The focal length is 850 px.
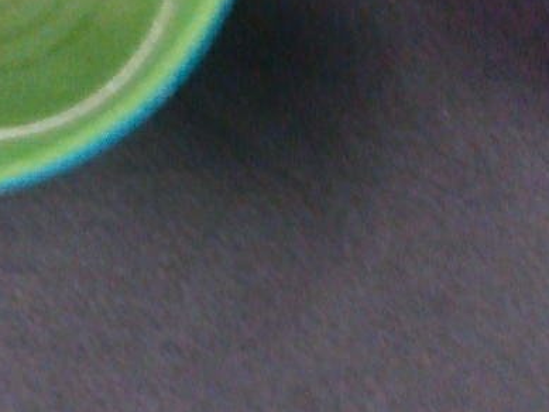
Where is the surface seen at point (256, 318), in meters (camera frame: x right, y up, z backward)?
(-0.004, -0.025, -0.193)

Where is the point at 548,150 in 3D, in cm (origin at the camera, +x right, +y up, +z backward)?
(6.1, 1.2, -19.5)

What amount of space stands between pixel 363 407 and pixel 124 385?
0.177 ft

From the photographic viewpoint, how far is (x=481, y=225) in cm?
19.4

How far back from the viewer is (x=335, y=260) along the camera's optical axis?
0.635 feet

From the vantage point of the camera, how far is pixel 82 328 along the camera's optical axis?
19.2cm

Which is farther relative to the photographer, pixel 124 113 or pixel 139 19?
pixel 139 19

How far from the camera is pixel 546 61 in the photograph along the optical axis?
0.645ft

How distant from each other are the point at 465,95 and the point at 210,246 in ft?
0.22

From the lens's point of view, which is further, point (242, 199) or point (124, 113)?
point (242, 199)

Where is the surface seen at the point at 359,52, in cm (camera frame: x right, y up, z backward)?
(1.9, 3.4, -19.6)

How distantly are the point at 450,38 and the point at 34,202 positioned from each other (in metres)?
0.10

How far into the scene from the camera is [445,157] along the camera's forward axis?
0.640 feet

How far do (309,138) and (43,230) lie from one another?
0.210 feet

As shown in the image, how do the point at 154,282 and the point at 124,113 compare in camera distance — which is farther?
the point at 154,282

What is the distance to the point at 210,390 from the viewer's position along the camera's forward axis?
19.2 centimetres

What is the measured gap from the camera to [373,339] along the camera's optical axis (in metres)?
0.19

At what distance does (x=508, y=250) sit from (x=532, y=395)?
3.3 cm

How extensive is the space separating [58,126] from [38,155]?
0.04 meters

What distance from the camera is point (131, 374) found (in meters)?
0.19

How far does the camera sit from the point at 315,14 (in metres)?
0.20
